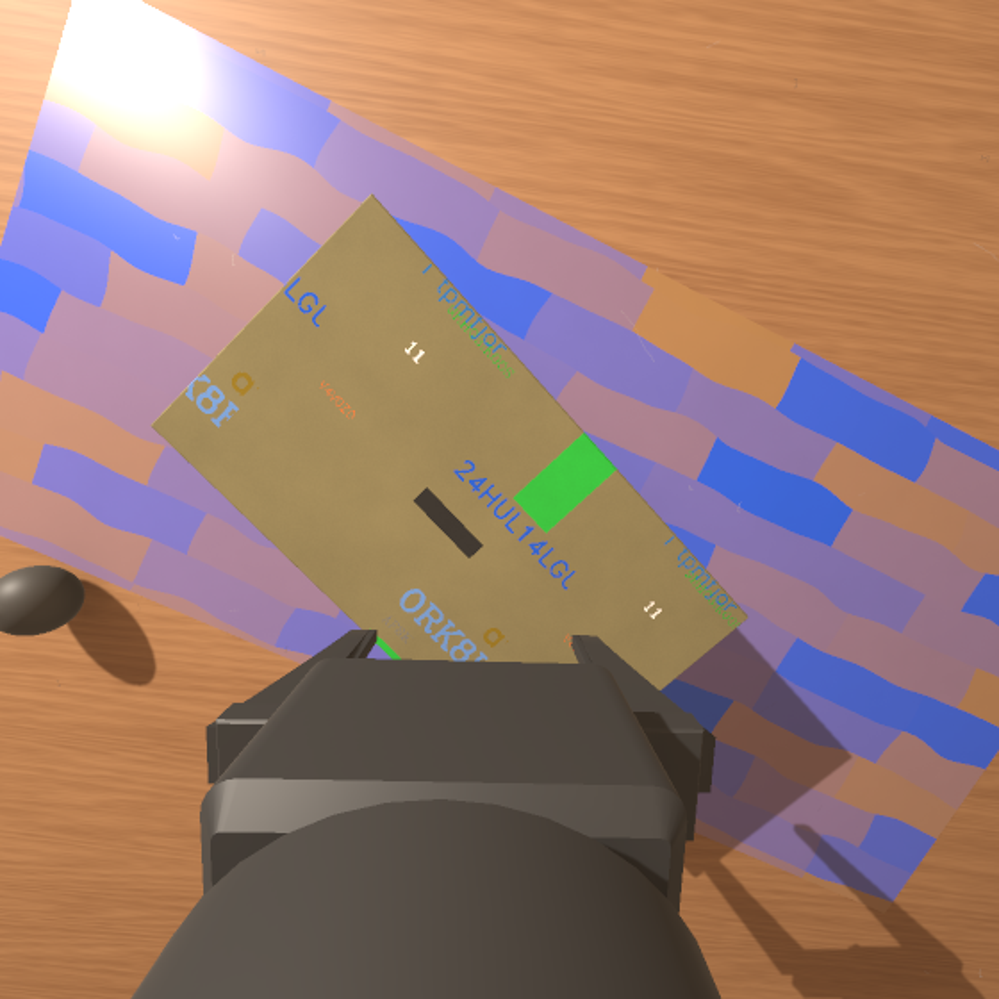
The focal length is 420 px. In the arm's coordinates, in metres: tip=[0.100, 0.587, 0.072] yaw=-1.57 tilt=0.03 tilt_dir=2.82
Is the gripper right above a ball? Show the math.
Ball: pixel (38, 600)
Where the gripper would land: (478, 600)
Gap right in the image ~ -0.244 m
Gap up in the image ~ -0.031 m
Image right, in the arm's axes = (cos(yaw), sin(yaw)) = (cos(-1.57), sin(-1.57)) = (0.001, -1.000)
Image up, in the arm's axes = (-sin(yaw), cos(yaw)) = (1.000, 0.001)
Move = gap right * image right + gap up * image up = -0.244 * (0.001, -1.000) + (-0.031) * (1.000, 0.001) = (-0.031, 0.244) m
Target = tip + move = (0.100, 0.587) + (-0.031, 0.244) = (0.069, 0.831) m
Length of the move = sqrt((-0.031)**2 + 0.244**2) = 0.246 m
Lined up (within 0.02 m)? 0.246 >= 0.02, so no
